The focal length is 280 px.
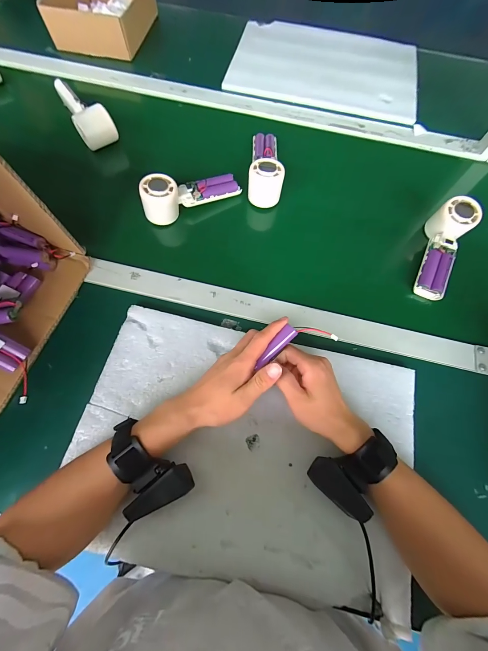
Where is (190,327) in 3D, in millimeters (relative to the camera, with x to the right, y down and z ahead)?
(-74, 3, 387)

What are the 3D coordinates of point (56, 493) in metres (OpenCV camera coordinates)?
(-0.183, 0.164, 0.271)

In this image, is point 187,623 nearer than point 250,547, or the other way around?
point 187,623

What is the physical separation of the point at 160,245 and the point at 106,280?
12.1 centimetres

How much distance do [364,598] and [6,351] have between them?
493 millimetres

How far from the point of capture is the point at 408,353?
0.401 meters

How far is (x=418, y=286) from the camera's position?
0.424 metres

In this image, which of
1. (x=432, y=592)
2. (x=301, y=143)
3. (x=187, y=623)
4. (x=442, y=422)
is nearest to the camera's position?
(x=187, y=623)

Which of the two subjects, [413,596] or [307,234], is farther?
[307,234]

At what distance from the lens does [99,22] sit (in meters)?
0.552

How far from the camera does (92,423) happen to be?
1.110 feet

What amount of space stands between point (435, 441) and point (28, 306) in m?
0.616

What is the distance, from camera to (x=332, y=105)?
1.969 ft

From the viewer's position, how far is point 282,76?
61.4 centimetres

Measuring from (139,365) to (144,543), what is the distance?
0.196 metres

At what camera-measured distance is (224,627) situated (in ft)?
0.704

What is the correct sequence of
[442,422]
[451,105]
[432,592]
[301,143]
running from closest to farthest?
[432,592] < [442,422] < [301,143] < [451,105]

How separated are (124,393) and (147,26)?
0.830m

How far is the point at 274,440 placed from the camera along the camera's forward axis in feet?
1.131

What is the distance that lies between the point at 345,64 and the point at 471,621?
930 mm

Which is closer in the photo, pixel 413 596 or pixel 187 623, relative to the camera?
pixel 187 623

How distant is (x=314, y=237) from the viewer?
0.630 m

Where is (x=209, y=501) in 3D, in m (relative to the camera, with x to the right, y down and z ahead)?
(-0.038, 0.197, 0.311)
